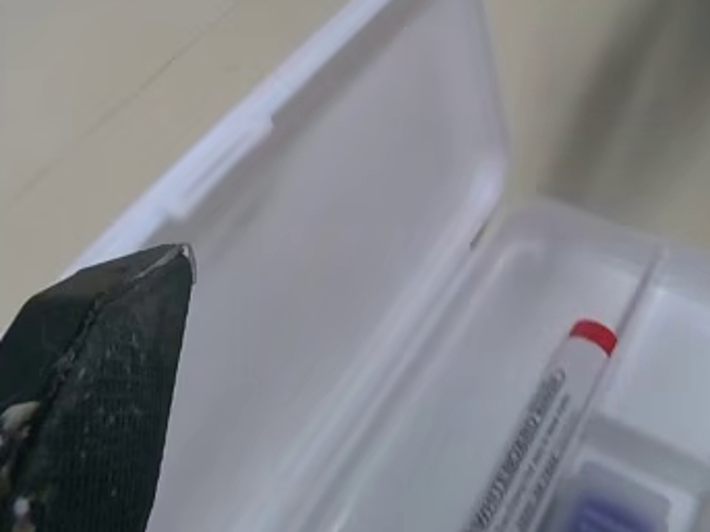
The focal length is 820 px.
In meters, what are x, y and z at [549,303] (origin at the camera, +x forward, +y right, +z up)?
(0.252, 0.060, -0.011)

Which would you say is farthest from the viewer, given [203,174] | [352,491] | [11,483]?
[352,491]

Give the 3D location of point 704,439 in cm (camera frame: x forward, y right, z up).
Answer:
(22.2, 9.5, -4.7)

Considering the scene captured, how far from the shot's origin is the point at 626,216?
10.62 inches

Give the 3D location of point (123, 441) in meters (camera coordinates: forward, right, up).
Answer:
(0.080, -0.022, -0.016)

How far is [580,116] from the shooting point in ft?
0.981

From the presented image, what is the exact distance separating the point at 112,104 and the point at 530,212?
0.577ft

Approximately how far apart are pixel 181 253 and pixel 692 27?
0.289 m

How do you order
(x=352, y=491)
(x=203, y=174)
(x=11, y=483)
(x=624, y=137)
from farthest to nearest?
(x=624, y=137), (x=352, y=491), (x=203, y=174), (x=11, y=483)

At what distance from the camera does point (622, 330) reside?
24.4 centimetres

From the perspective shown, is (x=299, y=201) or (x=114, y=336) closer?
(x=114, y=336)

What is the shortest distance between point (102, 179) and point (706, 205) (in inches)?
8.49

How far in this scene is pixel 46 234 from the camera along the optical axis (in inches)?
11.53

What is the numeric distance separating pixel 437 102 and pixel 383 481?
105 millimetres

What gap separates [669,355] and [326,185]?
11.5 cm

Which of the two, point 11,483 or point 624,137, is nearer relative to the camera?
point 11,483

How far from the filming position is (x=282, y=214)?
18.8 centimetres

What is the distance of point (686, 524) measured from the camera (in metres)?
0.211

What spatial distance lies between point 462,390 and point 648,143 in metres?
0.120

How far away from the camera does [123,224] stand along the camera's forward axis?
5.94 inches

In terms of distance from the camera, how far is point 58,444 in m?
0.067

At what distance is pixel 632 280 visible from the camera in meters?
0.254
